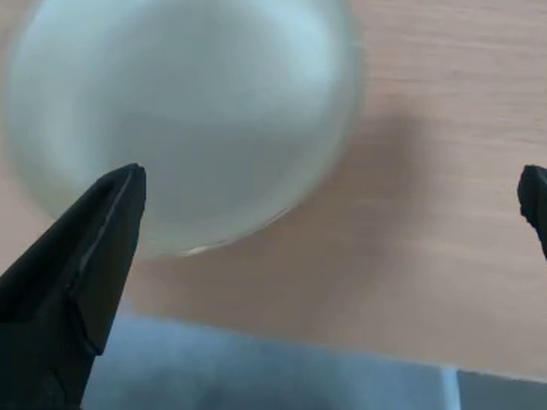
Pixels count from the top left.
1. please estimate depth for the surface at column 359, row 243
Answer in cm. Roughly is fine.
17
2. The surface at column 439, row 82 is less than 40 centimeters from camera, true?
yes
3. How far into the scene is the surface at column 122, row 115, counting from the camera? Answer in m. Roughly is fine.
0.19
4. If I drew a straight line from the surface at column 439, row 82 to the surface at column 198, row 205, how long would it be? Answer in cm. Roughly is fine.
10
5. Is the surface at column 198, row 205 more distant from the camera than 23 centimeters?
no
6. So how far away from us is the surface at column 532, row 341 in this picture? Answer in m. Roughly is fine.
0.16
